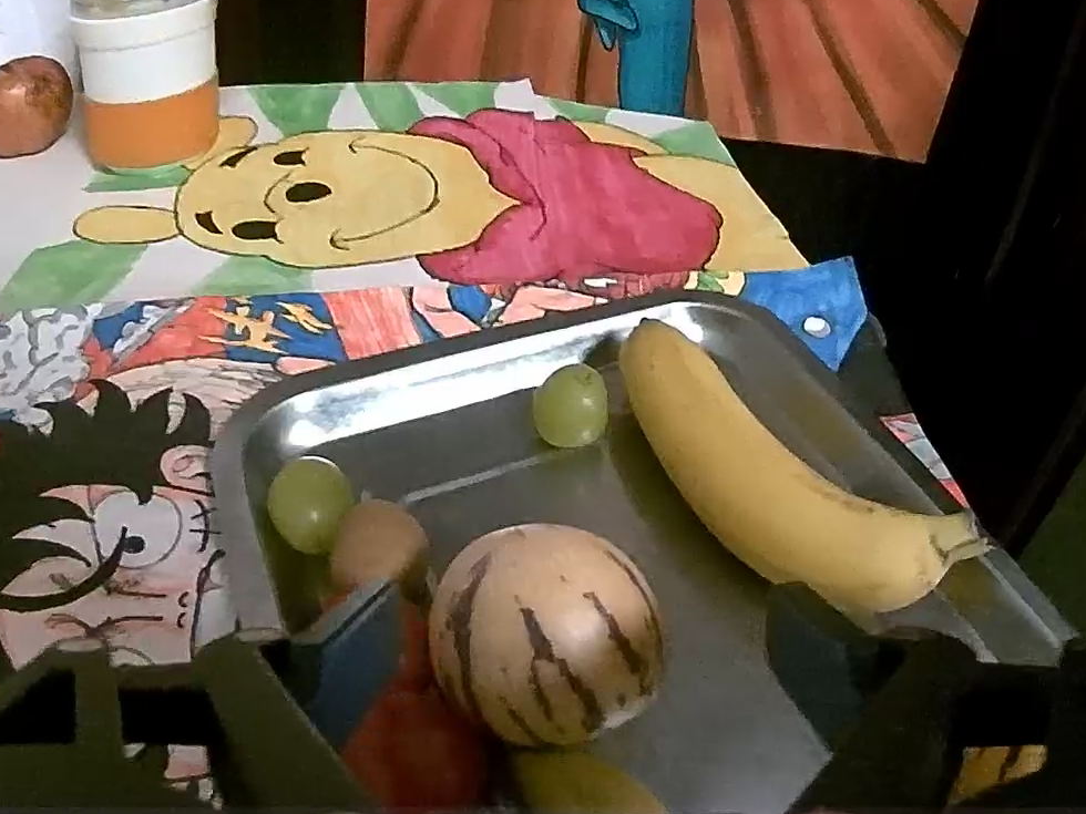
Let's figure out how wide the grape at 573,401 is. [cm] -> Just about 2.3 cm.
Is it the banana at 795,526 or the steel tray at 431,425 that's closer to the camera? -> It looks like the banana is nearer.
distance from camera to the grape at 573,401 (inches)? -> Maybe 10.0 in.
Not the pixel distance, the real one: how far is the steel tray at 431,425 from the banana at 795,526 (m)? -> About 0.121 m apart.
